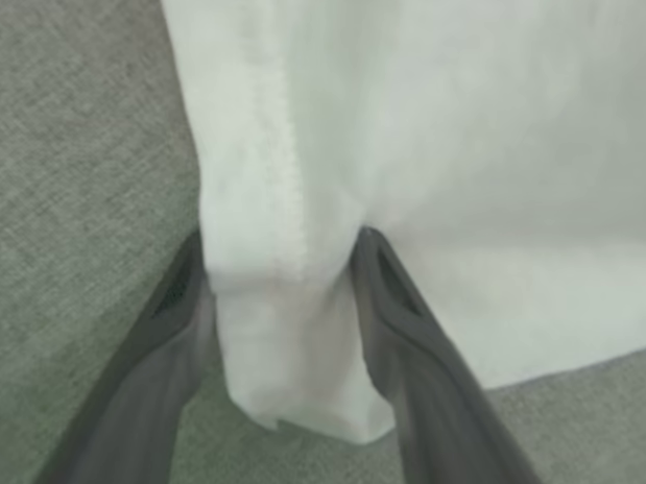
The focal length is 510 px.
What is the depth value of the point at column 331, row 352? Around 10.0 cm
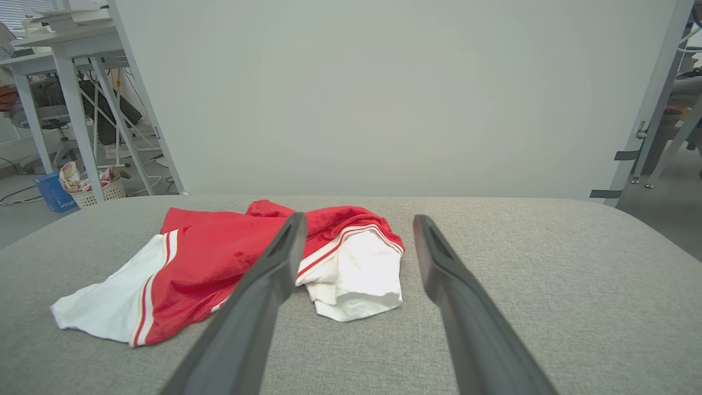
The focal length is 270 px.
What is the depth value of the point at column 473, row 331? Around 6.3 cm
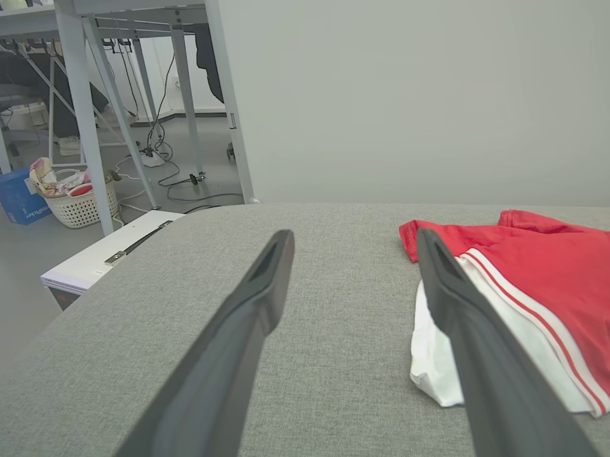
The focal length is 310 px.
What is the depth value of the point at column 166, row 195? Around 151.3 cm
